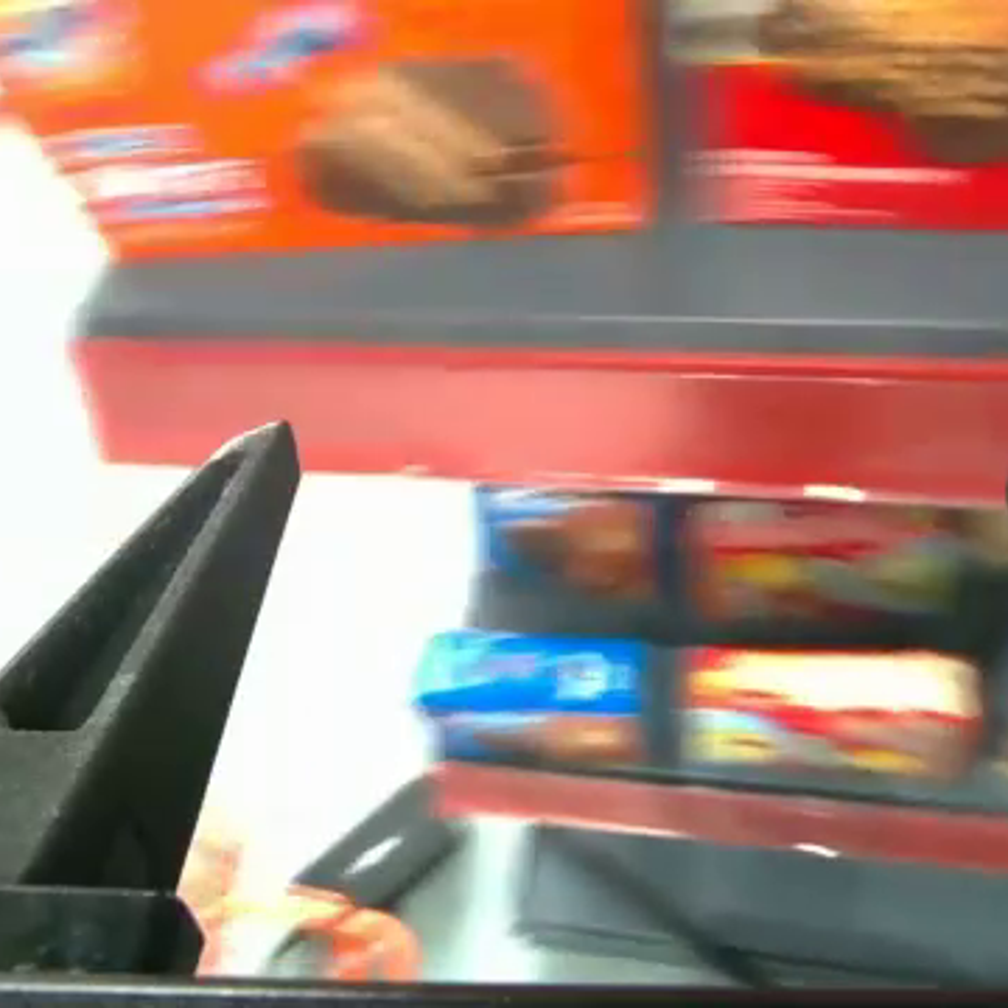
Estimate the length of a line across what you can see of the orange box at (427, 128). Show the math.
Actual span ≈ 17.0 cm
Edges: (32, 128), (648, 128)
Span in the image = 648 - 32 = 616 px
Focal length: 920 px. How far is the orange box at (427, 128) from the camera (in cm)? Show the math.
Distance from the camera = focal length * actual span / span in the image = 920 * 17.0 / 616 = 25.4 cm
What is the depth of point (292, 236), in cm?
27.7
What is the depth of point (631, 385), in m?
0.248
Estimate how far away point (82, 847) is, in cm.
7.2
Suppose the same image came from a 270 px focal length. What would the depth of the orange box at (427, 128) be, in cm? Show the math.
Distance from the camera = focal length * actual span / span in the image = 270 * 17.0 / 616 = 7.5 cm
